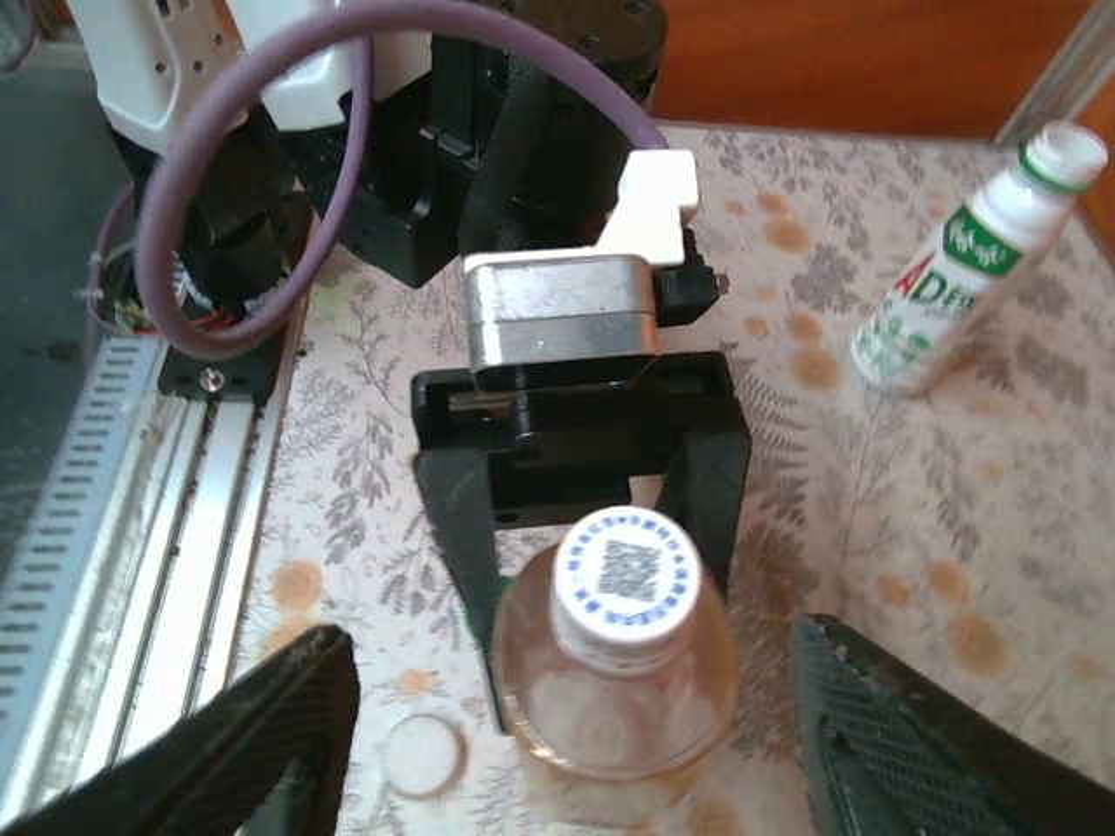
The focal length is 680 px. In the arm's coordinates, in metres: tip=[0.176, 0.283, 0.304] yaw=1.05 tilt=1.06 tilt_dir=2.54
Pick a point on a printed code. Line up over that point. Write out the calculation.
Printed code: at (629, 570)
Spot straight below the gripper: (528, 740)
Gap right in the image ≈ 0.015 m
Gap up in the image ≈ 0.024 m
Image right, in the arm's axes = (cos(yaw), sin(yaw)) = (cos(1.05), sin(1.05)) = (0.498, 0.867)
Image up, in the arm's axes = (-sin(yaw), cos(yaw)) = (-0.867, 0.498)
Move = gap right × image right + gap up × image up = 0.015 × (0.498, 0.867) + 0.024 × (-0.867, 0.498) = (-0.013, 0.025) m
New position = tip + move = (0.176, 0.283) + (-0.013, 0.025) = (0.163, 0.308) m
Distance to move = √((-0.013)² + 0.025²) = 0.028 m
Lined up before the move (within 0.02 m)? 0.028 ≥ 0.02, so no
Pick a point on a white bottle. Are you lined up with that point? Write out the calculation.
White bottle: at (993, 242)
Spot straight below the gripper: (528, 740)
Gap right in the image ≈ 0.273 m
Gap up in the image ≈ 0.280 m
Image right, in the arm's axes = (cos(yaw), sin(yaw)) = (cos(1.05), sin(1.05)) = (0.498, 0.867)
Image up, in the arm's axes = (-sin(yaw), cos(yaw)) = (-0.867, 0.498)
Move = gap right × image right + gap up × image up = 0.273 × (0.498, 0.867) + 0.280 × (-0.867, 0.498) = (-0.107, 0.376) m
New position = tip + move = (0.176, 0.283) + (-0.107, 0.376) = (0.069, 0.659) m
Distance to move = √((-0.107)² + 0.376²) = 0.391 m
Lined up (within 0.02 m)? 0.391 ≥ 0.02, so no
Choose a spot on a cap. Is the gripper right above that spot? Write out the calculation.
Cap: at (1063, 157)
Spot straight below the gripper: (528, 740)
Gap right in the image ≈ 0.280 m
Gap up in the image ≈ 0.289 m
Image right, in the arm's axes = (cos(yaw), sin(yaw)) = (cos(1.05), sin(1.05)) = (0.498, 0.867)
Image up, in the arm's axes = (-sin(yaw), cos(yaw)) = (-0.867, 0.498)
Move = gap right × image right + gap up × image up = 0.280 × (0.498, 0.867) + 0.289 × (-0.867, 0.498) = (-0.111, 0.387) m
New position = tip + move = (0.176, 0.283) + (-0.111, 0.387) = (0.065, 0.670) m
Distance to move = √((-0.111)² + 0.387²) = 0.403 m
Lined up (within 0.02 m)? 0.403 ≥ 0.02, so no
